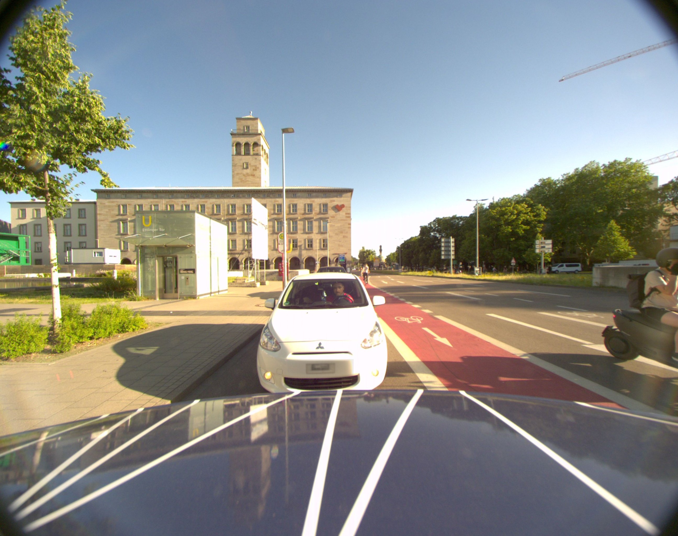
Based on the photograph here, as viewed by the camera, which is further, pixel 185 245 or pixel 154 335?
pixel 185 245

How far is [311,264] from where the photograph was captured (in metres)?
59.8

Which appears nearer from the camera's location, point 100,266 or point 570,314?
point 570,314

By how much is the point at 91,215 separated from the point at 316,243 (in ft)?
183

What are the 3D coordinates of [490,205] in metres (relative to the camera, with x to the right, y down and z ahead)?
(50.16, -21.83, 79.38)

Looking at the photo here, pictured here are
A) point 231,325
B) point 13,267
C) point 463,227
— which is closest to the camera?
point 231,325

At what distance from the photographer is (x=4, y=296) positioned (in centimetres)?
1206

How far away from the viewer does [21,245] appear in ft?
156

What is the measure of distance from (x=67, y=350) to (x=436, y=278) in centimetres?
2983

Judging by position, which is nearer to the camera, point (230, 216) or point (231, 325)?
point (231, 325)

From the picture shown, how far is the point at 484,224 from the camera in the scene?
53.3 meters

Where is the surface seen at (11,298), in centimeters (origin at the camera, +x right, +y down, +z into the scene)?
(-1603, 137, 1160)

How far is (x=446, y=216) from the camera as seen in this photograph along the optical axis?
75105 mm

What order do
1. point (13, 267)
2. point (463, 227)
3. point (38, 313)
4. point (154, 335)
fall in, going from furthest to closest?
point (463, 227), point (13, 267), point (38, 313), point (154, 335)

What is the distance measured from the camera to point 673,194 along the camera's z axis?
4852cm

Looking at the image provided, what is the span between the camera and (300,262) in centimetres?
5943

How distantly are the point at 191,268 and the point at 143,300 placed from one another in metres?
2.68

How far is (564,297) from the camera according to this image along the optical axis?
10881 millimetres

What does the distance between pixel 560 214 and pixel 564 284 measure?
58035 millimetres

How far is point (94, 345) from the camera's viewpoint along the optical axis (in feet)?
15.8

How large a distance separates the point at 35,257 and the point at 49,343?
8690cm

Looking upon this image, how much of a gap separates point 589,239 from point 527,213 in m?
13.5

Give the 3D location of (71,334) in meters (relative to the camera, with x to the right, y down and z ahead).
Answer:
(-5.23, 1.24, 4.63)
